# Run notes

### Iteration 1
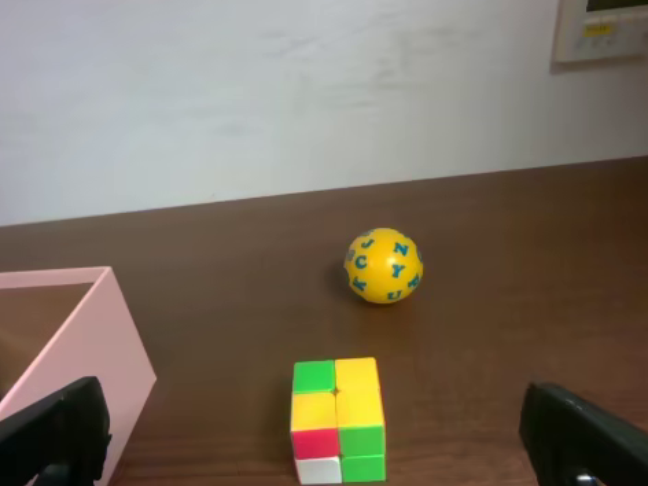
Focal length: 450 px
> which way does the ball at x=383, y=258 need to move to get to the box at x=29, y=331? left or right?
left

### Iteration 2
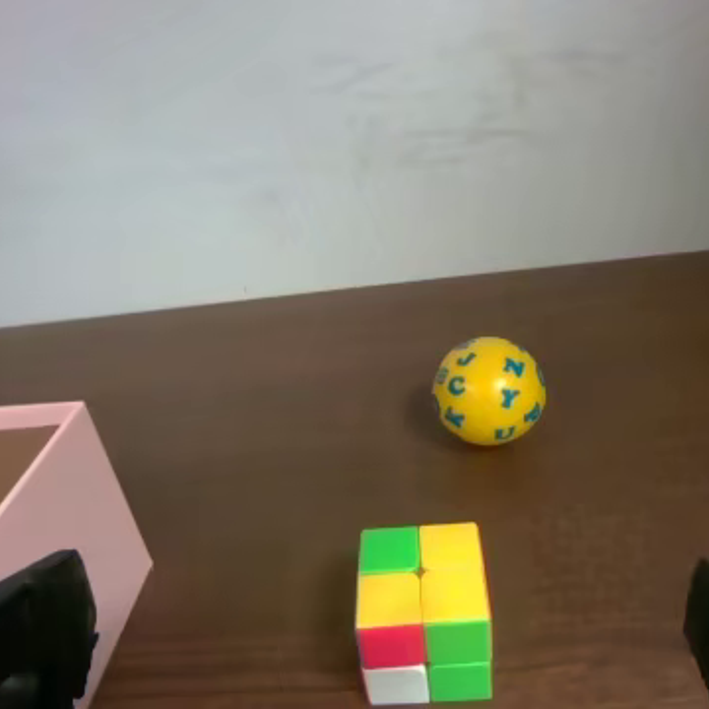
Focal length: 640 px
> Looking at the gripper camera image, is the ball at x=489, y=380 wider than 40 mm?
yes
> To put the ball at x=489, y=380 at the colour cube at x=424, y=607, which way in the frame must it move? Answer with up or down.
down
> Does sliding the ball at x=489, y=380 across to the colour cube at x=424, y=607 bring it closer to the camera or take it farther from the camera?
closer
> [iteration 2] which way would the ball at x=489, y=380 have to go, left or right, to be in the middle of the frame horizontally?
left
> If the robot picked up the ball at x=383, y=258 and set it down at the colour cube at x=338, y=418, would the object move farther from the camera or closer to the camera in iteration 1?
closer
